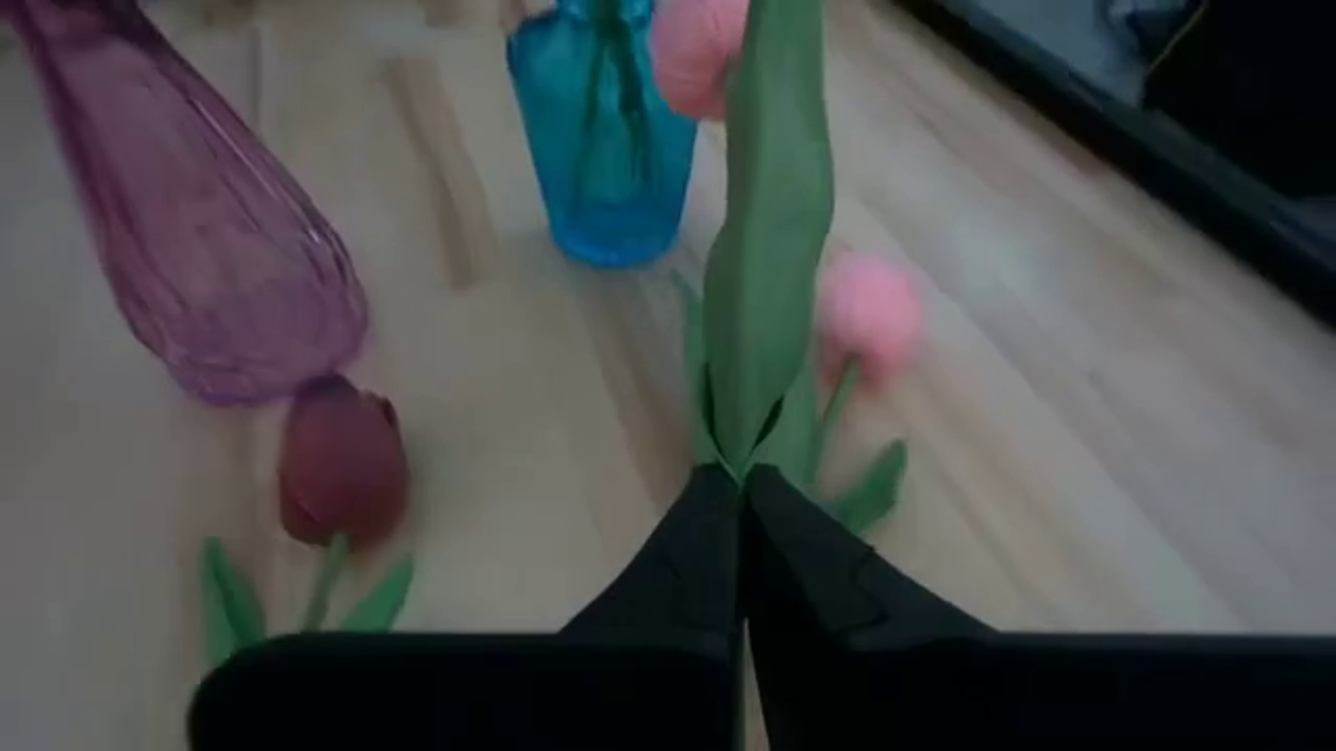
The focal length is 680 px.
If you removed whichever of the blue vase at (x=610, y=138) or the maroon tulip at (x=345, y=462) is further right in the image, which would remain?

the maroon tulip

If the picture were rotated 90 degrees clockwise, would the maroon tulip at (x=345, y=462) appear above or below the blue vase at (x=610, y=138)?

above

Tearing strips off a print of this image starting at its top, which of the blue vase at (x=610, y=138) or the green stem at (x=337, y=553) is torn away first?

the blue vase

